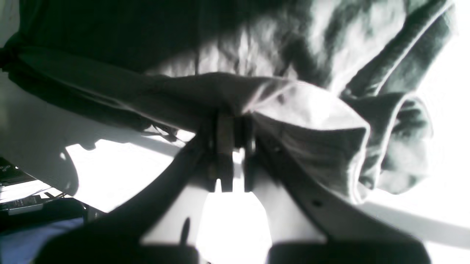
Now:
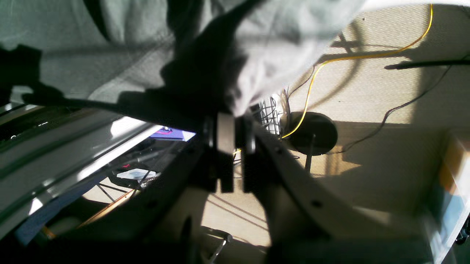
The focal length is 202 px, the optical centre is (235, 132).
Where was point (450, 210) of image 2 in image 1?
out of view
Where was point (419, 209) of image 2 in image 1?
out of view
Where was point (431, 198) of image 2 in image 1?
out of view
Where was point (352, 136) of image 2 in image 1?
out of view
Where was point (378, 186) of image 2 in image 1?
out of view
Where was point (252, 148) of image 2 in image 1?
on the gripper
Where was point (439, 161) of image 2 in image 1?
out of view
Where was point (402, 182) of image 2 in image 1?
out of view
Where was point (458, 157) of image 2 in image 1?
out of view
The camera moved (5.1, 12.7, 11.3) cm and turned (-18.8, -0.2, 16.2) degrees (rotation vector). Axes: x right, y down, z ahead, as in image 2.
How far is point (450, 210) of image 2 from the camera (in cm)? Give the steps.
In image 1: out of view, so can't triangulate
Depth ~ 70.5 cm
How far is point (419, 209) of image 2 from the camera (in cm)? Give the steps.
In image 1: out of view, so can't triangulate
Depth ~ 91.9 cm
